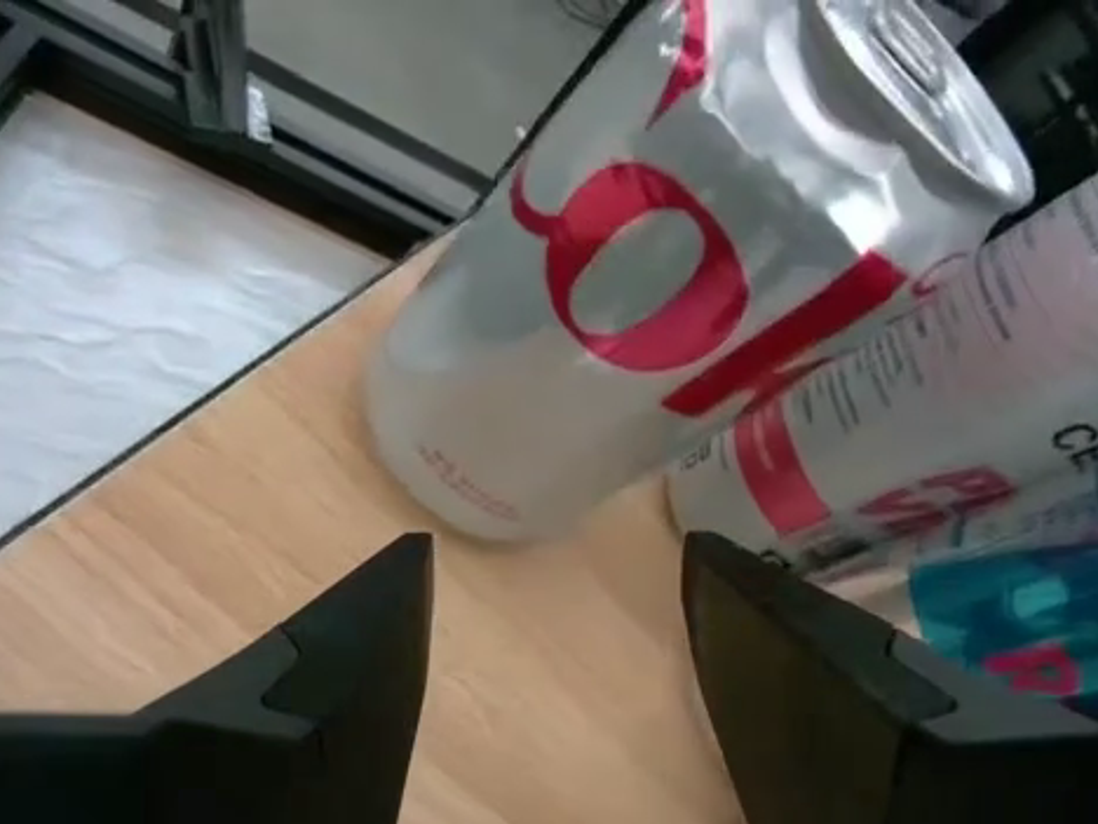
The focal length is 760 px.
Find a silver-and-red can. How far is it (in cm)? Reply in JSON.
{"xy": [644, 282], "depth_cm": 11.5}
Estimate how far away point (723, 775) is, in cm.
19.1
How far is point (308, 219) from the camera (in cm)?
26.5
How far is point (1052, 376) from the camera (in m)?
0.146
